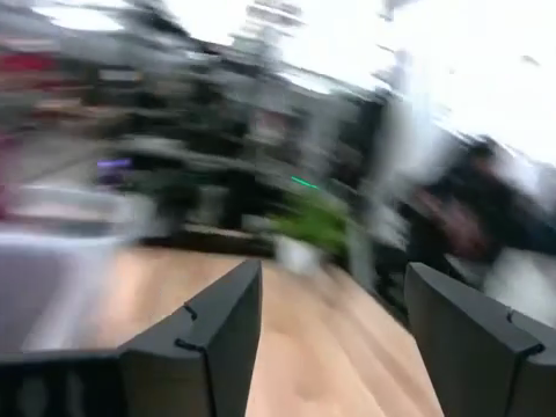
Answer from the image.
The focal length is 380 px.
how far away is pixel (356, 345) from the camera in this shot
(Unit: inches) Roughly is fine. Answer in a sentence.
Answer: The distance between the camera and pixel (356, 345) comes out to 17 inches.
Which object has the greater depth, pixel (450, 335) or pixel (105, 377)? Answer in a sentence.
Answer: Ranking pixel (450, 335) and pixel (105, 377) by depth, the farther comes out as pixel (450, 335).
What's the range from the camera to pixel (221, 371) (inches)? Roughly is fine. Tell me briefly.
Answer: In camera coordinates, pixel (221, 371) has a depth of 3 inches.
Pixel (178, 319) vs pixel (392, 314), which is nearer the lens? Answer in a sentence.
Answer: Between pixel (178, 319) and pixel (392, 314), the one more in the foreground is pixel (178, 319).
